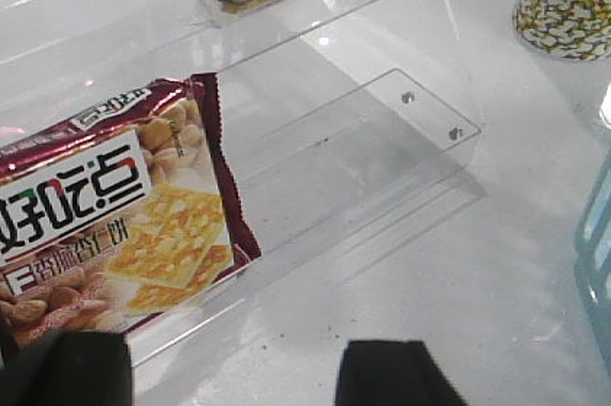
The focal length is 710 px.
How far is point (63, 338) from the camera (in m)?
0.116
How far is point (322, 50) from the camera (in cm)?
55.0
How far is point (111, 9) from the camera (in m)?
0.579
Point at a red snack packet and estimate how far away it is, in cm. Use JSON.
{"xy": [97, 222], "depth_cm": 32.5}
